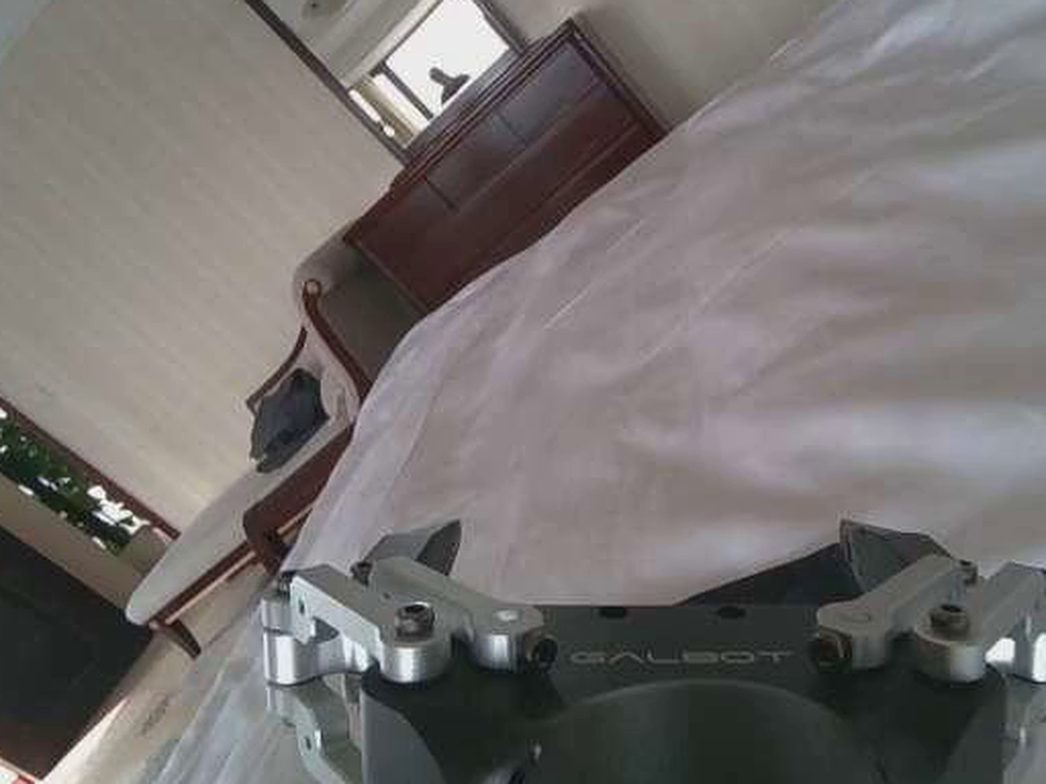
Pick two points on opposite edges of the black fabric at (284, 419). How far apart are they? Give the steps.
Real size ≈ 39.7 cm
Endpoints: (252, 453), (318, 386)
Apparent size = √((318 − 252)² + (453 − 386)²) = 94 px
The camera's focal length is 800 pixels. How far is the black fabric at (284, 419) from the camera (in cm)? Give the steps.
Distance from the camera = focal length × real size / apparent size = 800 × 39.7 / 94 = 337.9 cm
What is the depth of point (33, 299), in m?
3.591
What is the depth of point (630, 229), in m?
0.984
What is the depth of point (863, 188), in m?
0.577
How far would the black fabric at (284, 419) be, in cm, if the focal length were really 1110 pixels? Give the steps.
Distance from the camera = focal length × real size / apparent size = 1110 × 39.7 / 94 = 468.8 cm
